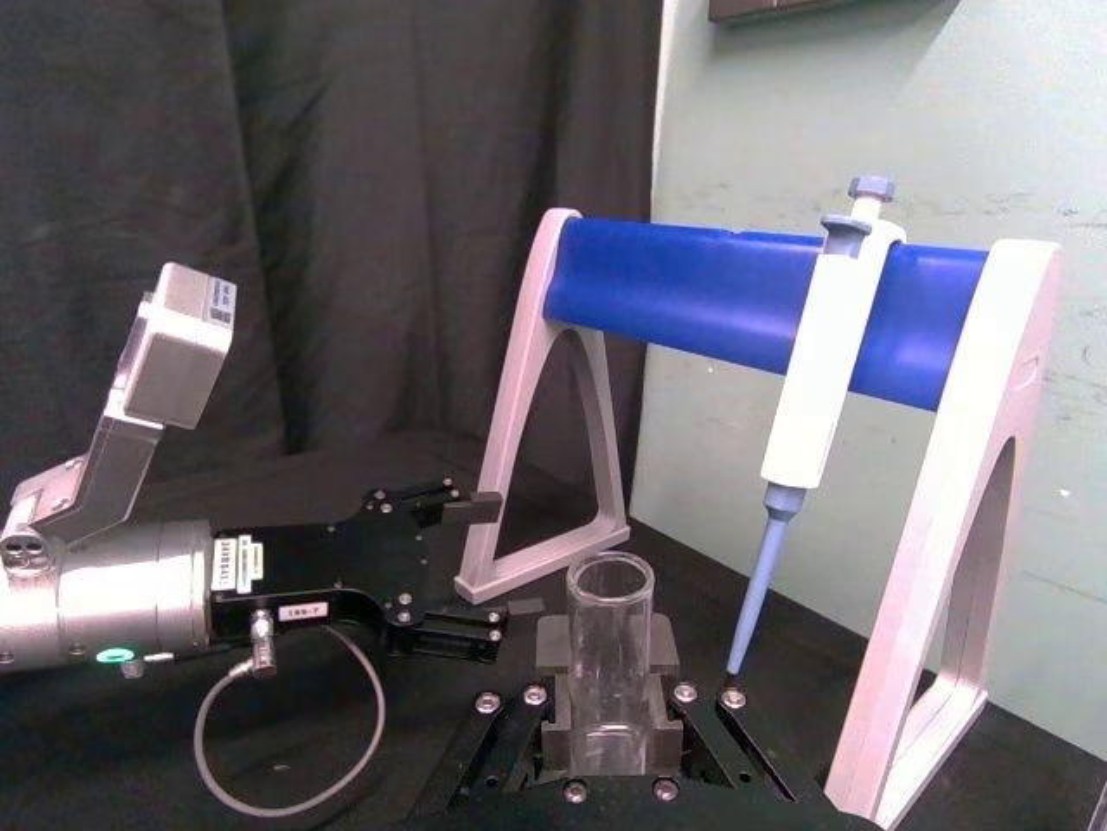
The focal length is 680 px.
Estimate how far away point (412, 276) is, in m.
0.792
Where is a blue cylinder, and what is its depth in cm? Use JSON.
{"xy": [710, 293], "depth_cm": 37.2}
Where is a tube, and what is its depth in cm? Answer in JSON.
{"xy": [613, 580], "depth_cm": 14.1}
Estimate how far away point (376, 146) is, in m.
0.723
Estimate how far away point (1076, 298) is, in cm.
59.5
